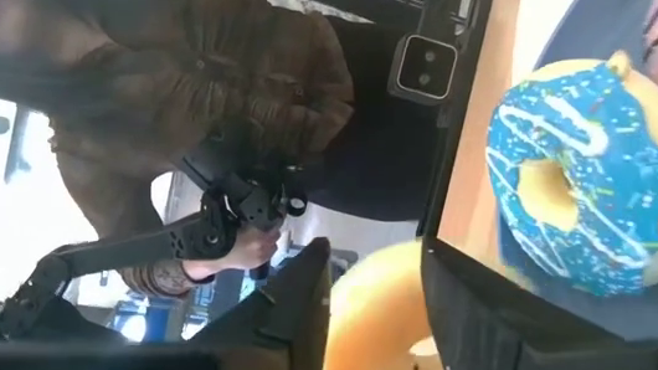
How far do I shift left or right to line up with the blue-iced donut at (595, 191)? No need to be exact.
Answer:
6 cm right.
Which vertical way does the arm shift, in its camera's picture, to aim straight at the blue-iced donut at (595, 191)?
Answer:
Up.
